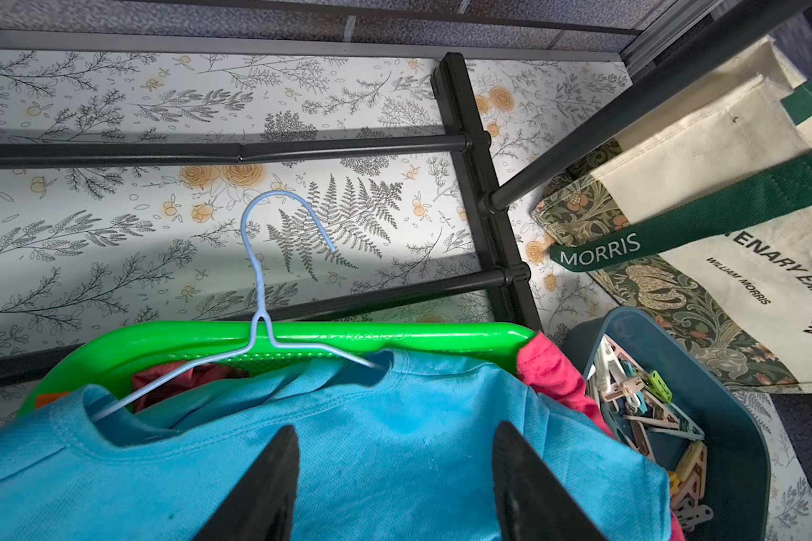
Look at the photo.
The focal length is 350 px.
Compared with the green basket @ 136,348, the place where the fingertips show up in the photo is lower.
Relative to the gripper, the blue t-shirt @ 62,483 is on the left.
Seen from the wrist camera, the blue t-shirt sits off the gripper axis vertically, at 8.5 centimeters down.
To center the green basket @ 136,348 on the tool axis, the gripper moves 15.3 centimeters to the left and 6.3 centimeters down.
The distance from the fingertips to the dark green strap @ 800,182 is 37.4 centimeters.
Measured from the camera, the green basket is 21.2 centimeters away.
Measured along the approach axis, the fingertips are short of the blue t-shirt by 3.8 centimeters.
